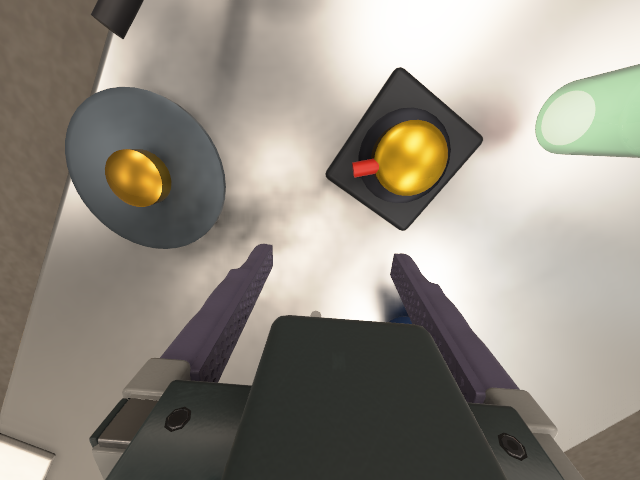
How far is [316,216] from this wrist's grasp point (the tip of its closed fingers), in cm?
17.2

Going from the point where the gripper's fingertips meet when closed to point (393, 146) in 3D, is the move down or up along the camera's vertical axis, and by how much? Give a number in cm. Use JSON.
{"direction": "up", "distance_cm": 10.8}

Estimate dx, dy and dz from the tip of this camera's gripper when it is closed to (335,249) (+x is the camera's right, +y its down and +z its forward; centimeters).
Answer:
(1.4, 0.0, 18.2)

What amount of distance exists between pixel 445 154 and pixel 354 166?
0.09 meters

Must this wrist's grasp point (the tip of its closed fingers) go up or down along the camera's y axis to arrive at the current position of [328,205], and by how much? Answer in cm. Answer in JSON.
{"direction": "up", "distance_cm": 5.9}

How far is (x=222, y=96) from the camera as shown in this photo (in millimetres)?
285

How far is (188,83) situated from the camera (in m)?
0.28

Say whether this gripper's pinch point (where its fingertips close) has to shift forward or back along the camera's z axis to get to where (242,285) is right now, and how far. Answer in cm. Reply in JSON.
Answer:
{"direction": "back", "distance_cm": 5.1}

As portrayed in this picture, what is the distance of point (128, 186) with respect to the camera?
0.956 feet

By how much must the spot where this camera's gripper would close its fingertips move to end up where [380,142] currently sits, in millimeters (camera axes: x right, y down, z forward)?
(54, -114, 85)

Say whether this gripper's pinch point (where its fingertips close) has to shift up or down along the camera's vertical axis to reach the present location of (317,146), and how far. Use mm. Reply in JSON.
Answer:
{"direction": "up", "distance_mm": 128}

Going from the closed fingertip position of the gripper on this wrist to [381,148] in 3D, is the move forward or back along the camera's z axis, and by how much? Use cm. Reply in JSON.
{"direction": "forward", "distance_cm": 8.5}

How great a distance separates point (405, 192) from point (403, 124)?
0.223ft

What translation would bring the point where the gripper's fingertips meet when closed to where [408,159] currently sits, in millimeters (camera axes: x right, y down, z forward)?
(82, -96, 83)

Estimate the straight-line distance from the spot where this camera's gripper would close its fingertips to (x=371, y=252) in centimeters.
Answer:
19.3

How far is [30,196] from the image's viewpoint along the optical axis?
4.027ft

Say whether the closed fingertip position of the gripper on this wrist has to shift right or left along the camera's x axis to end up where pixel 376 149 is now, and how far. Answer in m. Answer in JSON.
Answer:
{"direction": "right", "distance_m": 0.050}

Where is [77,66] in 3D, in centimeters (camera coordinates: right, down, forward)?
(-100.1, -71.6, 101.7)

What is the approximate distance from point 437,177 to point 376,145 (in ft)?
0.24

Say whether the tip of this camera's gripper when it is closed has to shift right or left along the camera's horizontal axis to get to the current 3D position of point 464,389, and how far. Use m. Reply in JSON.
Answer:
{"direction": "right", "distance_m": 0.037}
